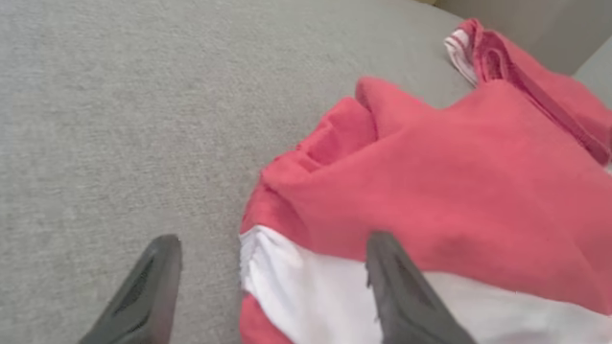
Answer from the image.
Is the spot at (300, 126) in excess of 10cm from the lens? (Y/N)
Y
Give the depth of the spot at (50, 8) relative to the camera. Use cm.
21.1cm
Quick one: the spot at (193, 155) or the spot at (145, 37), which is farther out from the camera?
the spot at (145, 37)
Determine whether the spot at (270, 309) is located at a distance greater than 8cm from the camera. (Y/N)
Y
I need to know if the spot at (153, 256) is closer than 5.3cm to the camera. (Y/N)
N
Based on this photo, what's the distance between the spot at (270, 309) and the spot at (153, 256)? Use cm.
5.1cm
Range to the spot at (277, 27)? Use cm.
30.6cm
